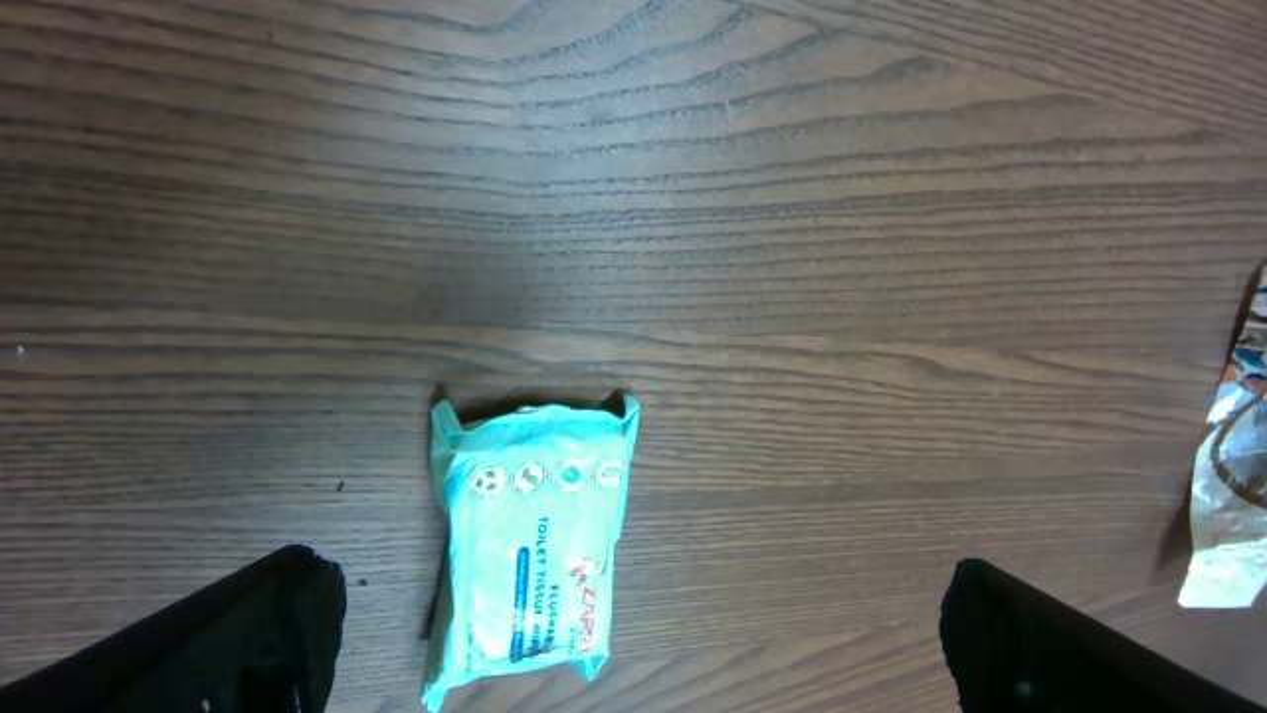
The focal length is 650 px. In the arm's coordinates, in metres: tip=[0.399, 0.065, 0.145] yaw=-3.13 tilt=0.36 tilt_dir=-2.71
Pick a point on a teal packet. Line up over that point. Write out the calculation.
Teal packet: at (529, 466)
Spot straight below the gripper: (497, 327)
Gap right in the picture ≈ 0.006 m
Gap up in the picture ≈ -0.047 m
Picture right, in the arm's axes = (cos(yaw), sin(yaw)) = (cos(-3.13), sin(-3.13)) = (-1.000, -0.012)
Picture up, in the arm's axes = (-sin(yaw), cos(yaw)) = (0.012, -1.000)
Move = gap right · picture right + gap up · picture up = 0.006 · (-1.000, -0.012) + (-0.047) · (0.012, -1.000) = (-0.007, 0.047) m
Target = tip + move = (0.399, 0.065) + (-0.007, 0.047) = (0.392, 0.112) m
Length of the move = √((-0.007)² + 0.047²) = 0.048 m
Lined up before moving (within 0.02 m)? 0.048 ≥ 0.02, so no
